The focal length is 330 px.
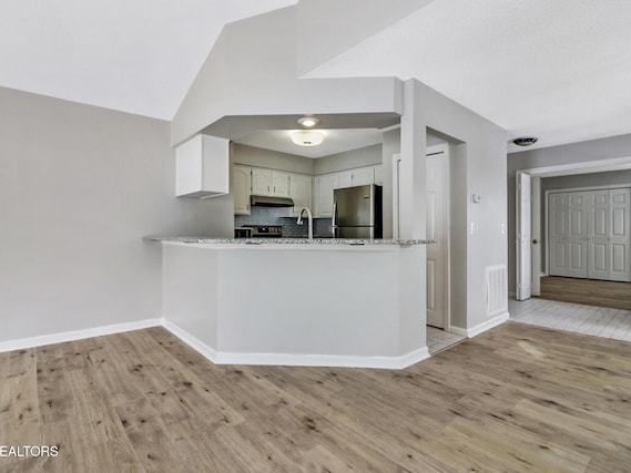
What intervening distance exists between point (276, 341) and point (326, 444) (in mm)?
1125

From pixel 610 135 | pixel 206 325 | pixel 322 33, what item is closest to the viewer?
pixel 322 33

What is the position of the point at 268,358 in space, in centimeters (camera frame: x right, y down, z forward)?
(-39, 100, 274)

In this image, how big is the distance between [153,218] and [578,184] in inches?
340

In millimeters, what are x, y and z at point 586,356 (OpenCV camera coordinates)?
(2407, 1067, 2999)

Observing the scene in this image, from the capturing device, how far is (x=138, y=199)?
148 inches

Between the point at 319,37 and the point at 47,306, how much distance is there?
3.53 metres

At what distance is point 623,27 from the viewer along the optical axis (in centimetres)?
206

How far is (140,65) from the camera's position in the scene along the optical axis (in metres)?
3.16

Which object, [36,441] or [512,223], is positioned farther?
[512,223]

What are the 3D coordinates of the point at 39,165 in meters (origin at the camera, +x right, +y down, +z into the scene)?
(-2.67, -0.69, 3.20)

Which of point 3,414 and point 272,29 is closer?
point 3,414

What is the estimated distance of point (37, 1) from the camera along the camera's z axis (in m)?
2.49

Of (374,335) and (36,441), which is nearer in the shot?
(36,441)

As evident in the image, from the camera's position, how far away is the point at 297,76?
2694mm

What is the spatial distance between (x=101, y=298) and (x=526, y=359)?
4190 mm

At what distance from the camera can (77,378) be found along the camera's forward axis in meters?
2.50

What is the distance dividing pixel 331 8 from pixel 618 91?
2.73m

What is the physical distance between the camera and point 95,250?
3.51 m

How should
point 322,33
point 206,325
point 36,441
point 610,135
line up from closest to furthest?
point 36,441
point 322,33
point 206,325
point 610,135

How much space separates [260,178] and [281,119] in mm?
2663

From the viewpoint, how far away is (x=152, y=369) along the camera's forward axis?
2.66 meters

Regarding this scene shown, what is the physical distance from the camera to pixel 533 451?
1701 mm
